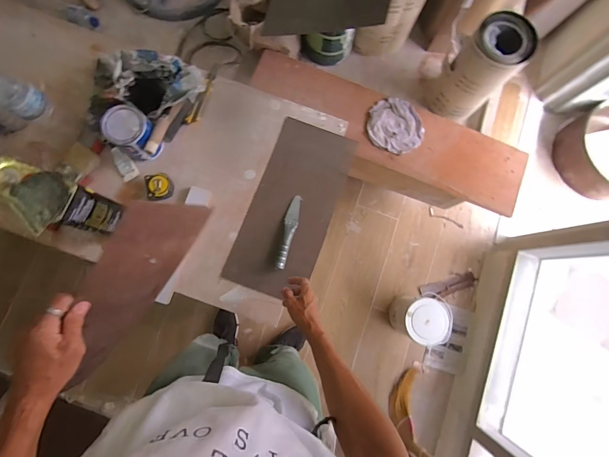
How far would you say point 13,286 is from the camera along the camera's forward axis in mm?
1387

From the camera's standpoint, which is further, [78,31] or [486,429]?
[486,429]

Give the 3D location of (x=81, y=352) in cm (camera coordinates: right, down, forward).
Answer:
(-28.3, 15.7, 40.4)

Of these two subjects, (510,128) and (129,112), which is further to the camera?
(510,128)

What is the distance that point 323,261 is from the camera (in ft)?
4.562

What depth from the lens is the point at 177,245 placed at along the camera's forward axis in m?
0.525

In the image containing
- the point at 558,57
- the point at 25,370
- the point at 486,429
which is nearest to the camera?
the point at 25,370

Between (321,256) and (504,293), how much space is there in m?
0.762

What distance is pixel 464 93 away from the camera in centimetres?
99.6

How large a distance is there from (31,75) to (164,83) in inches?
14.36

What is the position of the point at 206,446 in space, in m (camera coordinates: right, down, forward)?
(-0.088, 0.196, 0.287)

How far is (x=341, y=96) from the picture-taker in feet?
3.553

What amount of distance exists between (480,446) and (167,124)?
4.956 ft

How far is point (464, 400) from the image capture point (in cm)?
129.2

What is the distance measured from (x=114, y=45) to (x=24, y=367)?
103.3 centimetres

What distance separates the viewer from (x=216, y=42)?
1155 mm

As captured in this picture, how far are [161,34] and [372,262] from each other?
4.012ft

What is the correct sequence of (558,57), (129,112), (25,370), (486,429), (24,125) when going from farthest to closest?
(558,57) → (486,429) → (24,125) → (129,112) → (25,370)

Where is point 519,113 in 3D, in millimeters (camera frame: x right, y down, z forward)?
(1086, -583, 1603)

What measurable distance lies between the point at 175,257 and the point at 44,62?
818 mm

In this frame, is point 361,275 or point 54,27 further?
point 361,275

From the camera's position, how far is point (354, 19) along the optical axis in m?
1.007

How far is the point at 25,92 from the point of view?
0.687 meters
